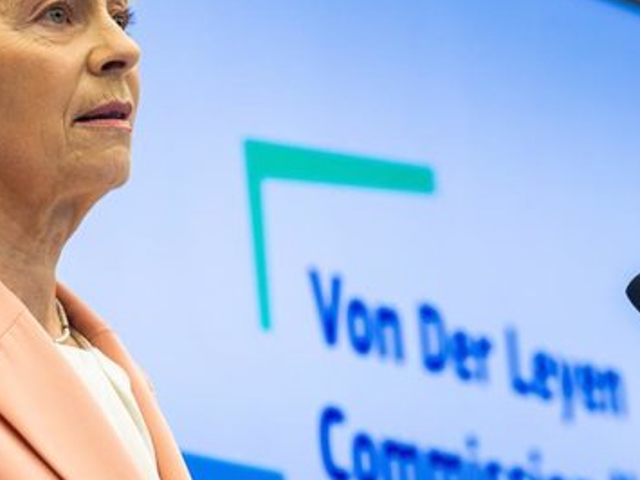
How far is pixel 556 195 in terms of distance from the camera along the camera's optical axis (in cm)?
647

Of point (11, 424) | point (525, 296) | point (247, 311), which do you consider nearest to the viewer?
point (11, 424)

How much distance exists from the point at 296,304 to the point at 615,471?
1.17 metres

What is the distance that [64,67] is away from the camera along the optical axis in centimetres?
367

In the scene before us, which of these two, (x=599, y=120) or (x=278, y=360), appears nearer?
(x=278, y=360)

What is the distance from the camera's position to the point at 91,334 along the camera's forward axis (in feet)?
12.9

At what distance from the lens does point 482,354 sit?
19.7 ft

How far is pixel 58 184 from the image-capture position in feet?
11.9

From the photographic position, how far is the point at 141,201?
4.99 meters

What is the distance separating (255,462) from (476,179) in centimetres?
116

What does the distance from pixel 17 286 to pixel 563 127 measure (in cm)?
298

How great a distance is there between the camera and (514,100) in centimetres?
637

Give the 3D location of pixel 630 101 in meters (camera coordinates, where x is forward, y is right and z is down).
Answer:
(6.83, 0.53, -0.23)

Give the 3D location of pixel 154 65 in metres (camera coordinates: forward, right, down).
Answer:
(5.08, -0.21, -0.22)

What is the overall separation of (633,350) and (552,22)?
0.55m

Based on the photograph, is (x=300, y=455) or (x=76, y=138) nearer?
(x=76, y=138)

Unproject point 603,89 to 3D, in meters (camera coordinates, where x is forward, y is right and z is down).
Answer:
(6.73, 0.47, -0.25)

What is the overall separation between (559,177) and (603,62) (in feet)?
1.08

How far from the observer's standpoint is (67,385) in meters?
3.49

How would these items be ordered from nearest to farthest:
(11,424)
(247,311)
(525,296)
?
(11,424)
(247,311)
(525,296)

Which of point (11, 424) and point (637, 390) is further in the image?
point (637, 390)

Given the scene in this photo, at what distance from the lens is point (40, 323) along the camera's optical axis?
3.69 metres

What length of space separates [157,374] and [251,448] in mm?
268
